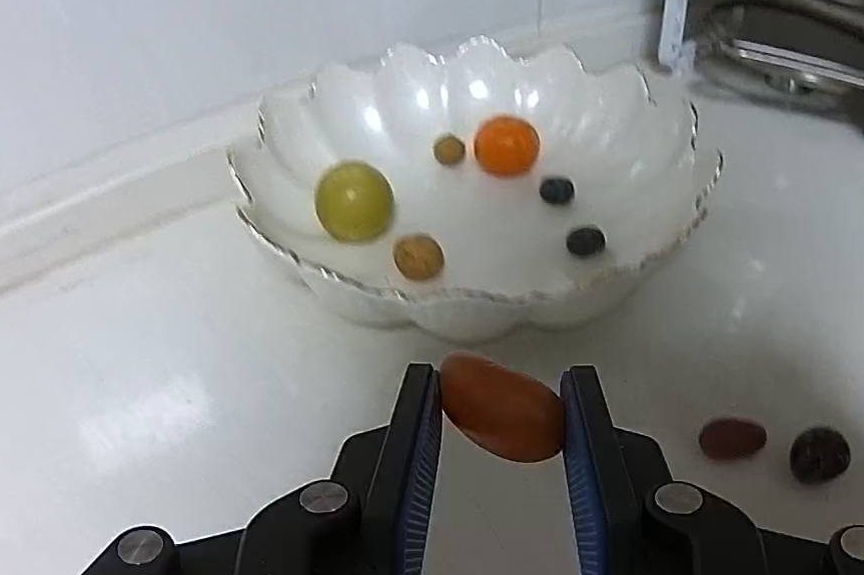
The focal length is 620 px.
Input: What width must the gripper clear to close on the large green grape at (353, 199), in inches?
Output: around 1.8 inches
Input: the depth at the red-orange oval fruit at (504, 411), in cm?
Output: around 11.2 centimetres
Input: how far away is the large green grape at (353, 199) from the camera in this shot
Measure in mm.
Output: around 345 millimetres
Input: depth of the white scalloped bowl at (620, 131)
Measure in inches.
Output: around 16.3 inches
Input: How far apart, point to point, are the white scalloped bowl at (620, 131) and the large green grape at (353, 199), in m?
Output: around 0.186 metres
